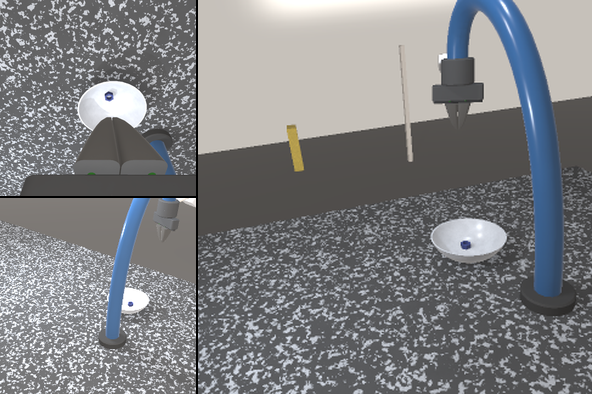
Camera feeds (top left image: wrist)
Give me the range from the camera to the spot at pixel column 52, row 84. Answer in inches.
15.8 inches.
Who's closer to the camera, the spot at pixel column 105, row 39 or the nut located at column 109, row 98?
The spot at pixel column 105, row 39 is nearer the lens.
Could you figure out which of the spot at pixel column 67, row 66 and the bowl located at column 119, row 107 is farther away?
My answer is the bowl located at column 119, row 107.
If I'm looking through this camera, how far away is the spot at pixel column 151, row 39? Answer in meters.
That's 0.343 meters.
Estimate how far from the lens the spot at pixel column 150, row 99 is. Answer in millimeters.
Estimated at 427 millimeters.
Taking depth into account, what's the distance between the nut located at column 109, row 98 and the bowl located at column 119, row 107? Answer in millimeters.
39 millimeters
